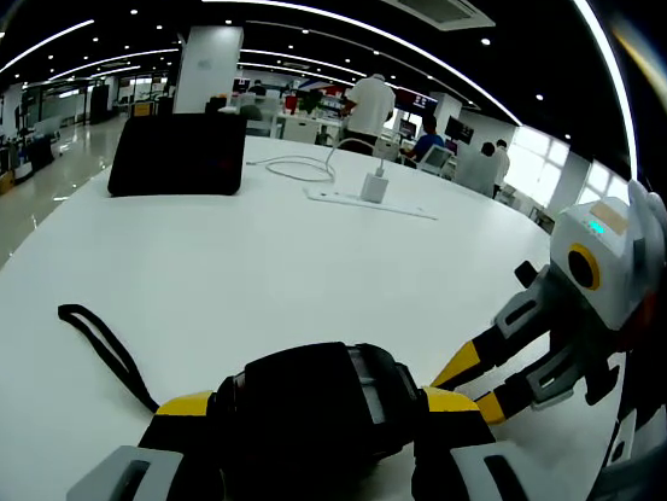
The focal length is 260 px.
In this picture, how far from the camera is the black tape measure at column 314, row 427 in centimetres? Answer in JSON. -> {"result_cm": 5.8}
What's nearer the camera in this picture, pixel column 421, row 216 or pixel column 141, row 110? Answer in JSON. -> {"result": "pixel column 421, row 216"}
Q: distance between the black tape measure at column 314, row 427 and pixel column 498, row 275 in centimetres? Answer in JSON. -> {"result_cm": 44.1}
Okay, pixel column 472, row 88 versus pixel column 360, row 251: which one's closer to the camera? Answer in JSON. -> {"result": "pixel column 360, row 251"}
